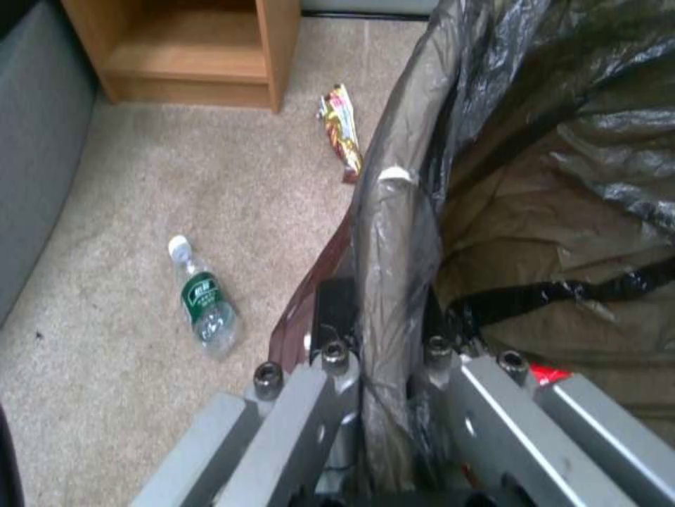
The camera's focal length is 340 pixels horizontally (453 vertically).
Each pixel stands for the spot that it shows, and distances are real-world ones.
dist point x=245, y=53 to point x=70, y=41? 13.8 in
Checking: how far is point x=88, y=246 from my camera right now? 25.6 in
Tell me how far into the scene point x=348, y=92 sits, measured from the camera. 32.2 in
